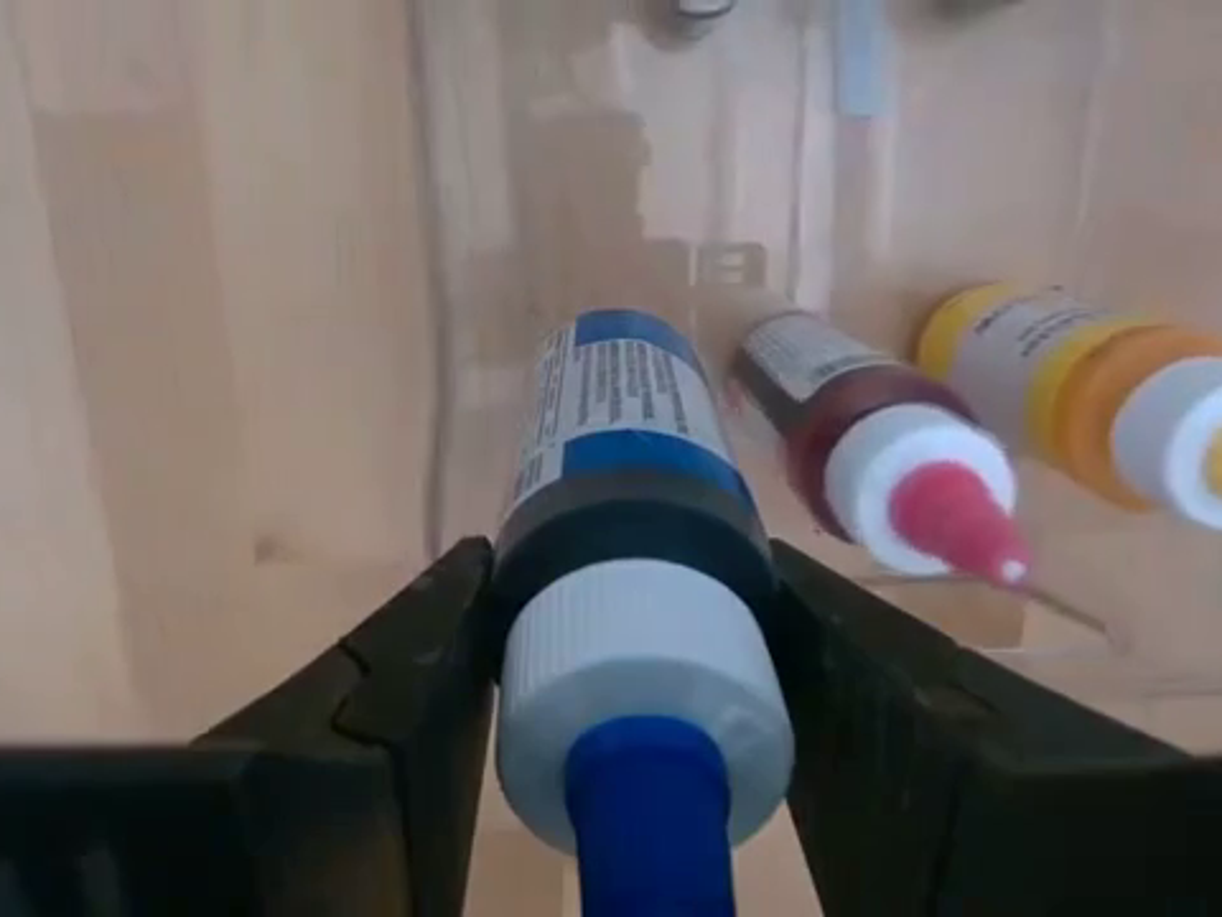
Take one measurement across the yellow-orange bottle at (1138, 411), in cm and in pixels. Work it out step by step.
True size ≈ 3.4 cm
Opposite edges: (1114, 501), (1163, 322)
Size in pixels = sqrt((1163 - 1114)^2 + (501 - 322)^2) = 186 px
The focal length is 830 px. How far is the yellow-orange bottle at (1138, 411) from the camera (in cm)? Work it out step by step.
Depth = focal length * true size / size in pixels = 830 * 3.4 / 186 = 15.2 cm
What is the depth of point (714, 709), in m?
0.072
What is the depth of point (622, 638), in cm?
7.3
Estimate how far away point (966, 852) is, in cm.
6.1
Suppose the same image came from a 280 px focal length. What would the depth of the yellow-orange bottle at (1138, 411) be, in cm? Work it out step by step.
Depth = focal length * true size / size in pixels = 280 * 3.4 / 186 = 5.1 cm
